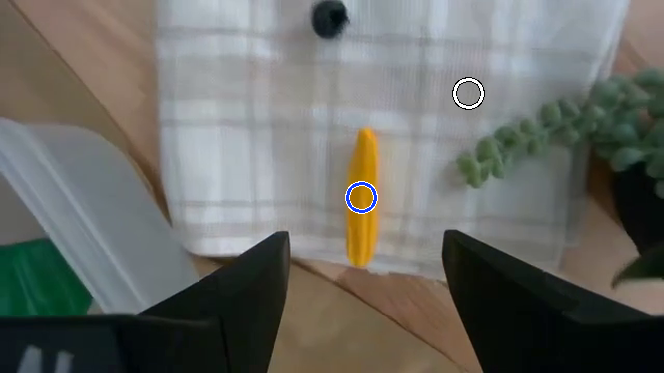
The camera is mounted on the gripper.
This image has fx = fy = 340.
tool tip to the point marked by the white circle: 3.4 inches
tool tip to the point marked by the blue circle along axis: 1.7 inches
